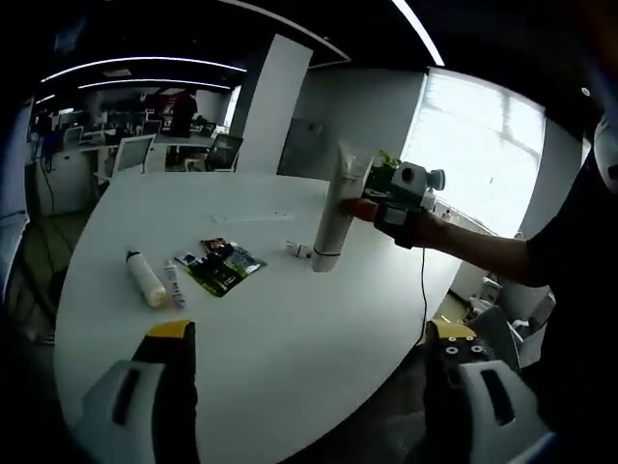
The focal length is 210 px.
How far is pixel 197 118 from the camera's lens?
3.381 metres

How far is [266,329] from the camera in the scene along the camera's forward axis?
12.06 inches

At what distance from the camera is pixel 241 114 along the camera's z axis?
2533 millimetres

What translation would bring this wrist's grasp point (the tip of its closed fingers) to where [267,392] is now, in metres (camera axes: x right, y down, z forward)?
(-0.058, 0.165, 0.081)

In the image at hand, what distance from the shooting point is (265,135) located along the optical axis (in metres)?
2.765

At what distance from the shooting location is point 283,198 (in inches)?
36.25

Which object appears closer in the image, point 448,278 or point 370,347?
point 370,347

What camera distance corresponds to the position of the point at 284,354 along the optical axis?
0.892 feet

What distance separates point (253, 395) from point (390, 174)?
1106mm

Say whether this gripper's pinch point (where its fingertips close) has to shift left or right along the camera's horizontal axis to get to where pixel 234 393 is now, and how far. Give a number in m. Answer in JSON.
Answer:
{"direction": "left", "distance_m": 0.100}

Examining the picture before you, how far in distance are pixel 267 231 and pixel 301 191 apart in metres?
0.542

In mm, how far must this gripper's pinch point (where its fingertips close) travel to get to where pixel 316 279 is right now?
346

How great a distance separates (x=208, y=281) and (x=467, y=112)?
2.906 meters

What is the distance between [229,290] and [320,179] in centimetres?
323.1

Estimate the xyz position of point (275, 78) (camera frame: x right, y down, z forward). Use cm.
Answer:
(-54.2, -222.7, 231.8)

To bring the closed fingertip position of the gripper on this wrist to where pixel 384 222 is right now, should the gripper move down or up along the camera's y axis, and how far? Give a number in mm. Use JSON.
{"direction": "up", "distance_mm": 63}

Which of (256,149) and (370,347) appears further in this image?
(256,149)

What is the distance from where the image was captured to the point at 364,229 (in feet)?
2.777

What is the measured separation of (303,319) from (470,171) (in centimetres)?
250.9

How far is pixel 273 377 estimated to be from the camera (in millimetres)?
231

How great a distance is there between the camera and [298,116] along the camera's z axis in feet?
11.842

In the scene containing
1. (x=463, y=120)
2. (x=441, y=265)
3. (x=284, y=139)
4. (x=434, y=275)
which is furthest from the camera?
(x=284, y=139)

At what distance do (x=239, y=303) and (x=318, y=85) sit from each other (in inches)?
161.40

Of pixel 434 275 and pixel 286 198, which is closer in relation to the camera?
pixel 434 275

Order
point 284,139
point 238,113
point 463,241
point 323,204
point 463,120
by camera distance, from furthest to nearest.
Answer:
point 284,139 → point 238,113 → point 463,120 → point 323,204 → point 463,241

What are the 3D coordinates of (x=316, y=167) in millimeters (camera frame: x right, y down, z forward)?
(57, -1124, 3449)

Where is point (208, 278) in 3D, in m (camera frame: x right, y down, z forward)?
(-0.208, 0.093, 0.359)
